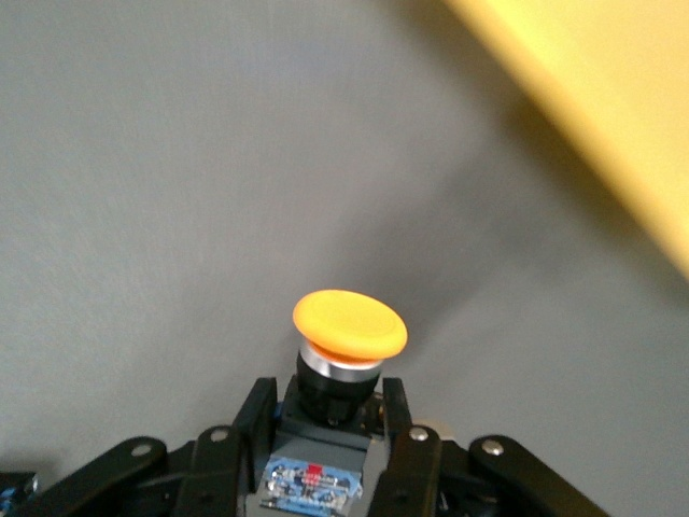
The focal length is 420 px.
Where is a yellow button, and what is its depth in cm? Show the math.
Position in the image: (348, 323)
Opposite edges: (293, 311), (406, 338)
Apparent size = √((406 − 293)² + (338 − 311)²) = 116 px
Actual size ≈ 3.8 cm
Distance = focal length × actual size ÷ apparent size = 420 × 3.8 ÷ 116 = 13.8 cm
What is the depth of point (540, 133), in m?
0.206
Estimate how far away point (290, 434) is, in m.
0.137
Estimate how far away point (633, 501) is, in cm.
28.1
